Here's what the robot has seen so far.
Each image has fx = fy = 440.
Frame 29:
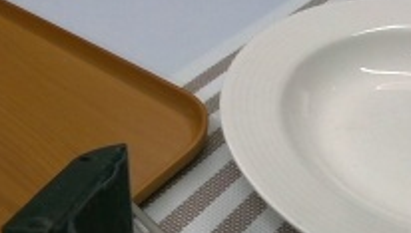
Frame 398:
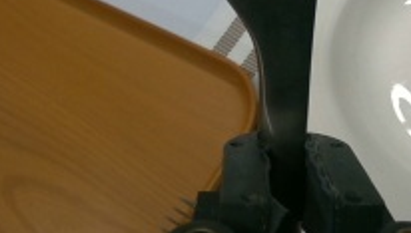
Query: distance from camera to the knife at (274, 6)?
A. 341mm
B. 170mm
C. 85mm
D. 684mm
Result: C.
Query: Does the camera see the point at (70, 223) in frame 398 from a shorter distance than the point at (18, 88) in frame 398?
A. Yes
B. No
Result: A.
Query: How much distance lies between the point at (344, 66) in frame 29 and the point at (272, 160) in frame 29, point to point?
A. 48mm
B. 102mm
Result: B.
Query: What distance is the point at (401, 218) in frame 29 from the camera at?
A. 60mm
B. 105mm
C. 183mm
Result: C.
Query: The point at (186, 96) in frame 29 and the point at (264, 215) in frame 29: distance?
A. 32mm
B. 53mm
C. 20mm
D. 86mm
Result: D.
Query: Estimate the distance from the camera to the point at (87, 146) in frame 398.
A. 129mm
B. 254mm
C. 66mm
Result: B.
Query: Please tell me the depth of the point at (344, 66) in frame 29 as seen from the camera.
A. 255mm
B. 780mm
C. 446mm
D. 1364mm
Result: A.
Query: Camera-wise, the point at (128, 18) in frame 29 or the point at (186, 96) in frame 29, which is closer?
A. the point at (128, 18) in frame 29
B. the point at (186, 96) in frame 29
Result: B.
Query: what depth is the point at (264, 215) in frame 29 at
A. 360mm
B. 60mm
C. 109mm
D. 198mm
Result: D.
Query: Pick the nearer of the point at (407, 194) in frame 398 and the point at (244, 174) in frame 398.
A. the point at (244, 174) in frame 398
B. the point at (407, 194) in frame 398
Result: A.
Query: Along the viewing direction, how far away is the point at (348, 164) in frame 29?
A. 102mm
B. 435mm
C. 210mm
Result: C.
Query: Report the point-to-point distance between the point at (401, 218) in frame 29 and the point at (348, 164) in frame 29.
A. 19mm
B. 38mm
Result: B.
